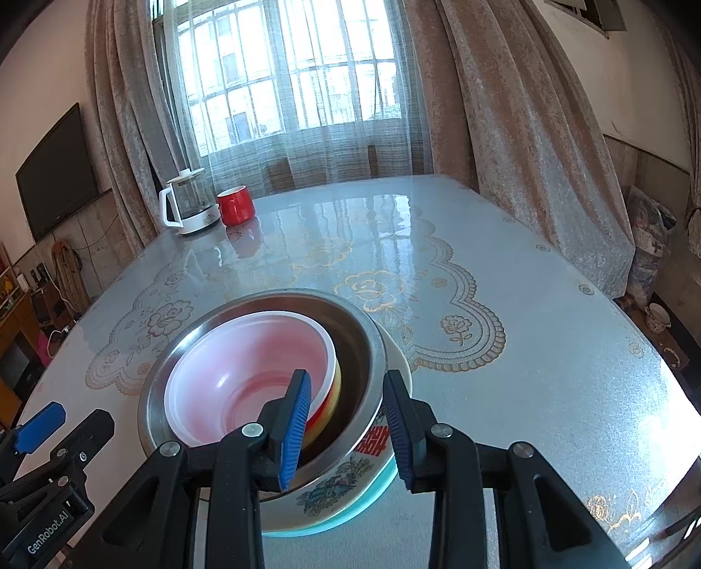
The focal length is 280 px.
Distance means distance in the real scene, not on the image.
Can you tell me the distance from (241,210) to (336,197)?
0.26 m

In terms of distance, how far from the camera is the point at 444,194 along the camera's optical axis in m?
0.66

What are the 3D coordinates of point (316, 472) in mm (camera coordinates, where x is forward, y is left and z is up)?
(109, 16, -88)

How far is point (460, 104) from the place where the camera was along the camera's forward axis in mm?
808

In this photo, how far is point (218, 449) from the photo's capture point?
0.06 metres

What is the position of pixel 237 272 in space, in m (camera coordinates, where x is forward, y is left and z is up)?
(0.452, 0.192, 0.023)

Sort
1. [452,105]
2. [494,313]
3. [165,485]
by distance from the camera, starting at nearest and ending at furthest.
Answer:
[165,485], [494,313], [452,105]

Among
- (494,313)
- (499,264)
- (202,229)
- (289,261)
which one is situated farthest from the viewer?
(202,229)

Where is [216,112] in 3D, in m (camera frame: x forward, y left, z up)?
(1.001, 0.608, 0.804)

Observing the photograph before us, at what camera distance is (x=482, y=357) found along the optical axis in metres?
0.24

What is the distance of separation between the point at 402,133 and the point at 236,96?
759 mm

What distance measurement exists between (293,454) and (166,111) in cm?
132.7

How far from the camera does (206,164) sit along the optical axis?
103.3 cm

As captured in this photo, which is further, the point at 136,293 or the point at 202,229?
the point at 202,229

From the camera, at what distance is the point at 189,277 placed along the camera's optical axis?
1.538ft

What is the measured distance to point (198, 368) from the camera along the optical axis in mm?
170

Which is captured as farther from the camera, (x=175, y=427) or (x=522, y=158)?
(x=522, y=158)

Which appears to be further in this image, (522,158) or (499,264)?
(522,158)

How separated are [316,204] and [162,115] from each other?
2.875ft

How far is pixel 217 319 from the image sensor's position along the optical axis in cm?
20.8

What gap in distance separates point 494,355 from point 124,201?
152.3cm

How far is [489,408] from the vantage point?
0.20 metres

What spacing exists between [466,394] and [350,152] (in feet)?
3.48
